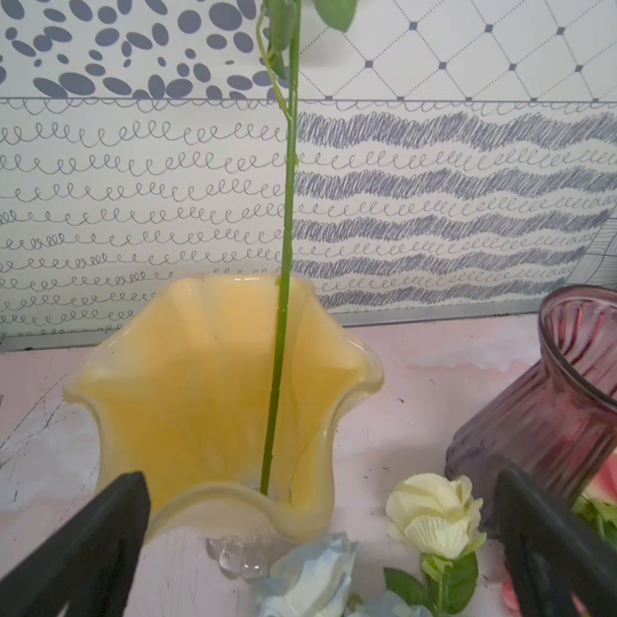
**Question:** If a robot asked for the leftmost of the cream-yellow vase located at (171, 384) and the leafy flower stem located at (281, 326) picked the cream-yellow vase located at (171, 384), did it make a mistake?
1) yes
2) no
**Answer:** 2)

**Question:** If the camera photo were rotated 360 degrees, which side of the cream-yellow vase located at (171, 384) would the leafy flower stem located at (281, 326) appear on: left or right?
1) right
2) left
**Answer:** 1)

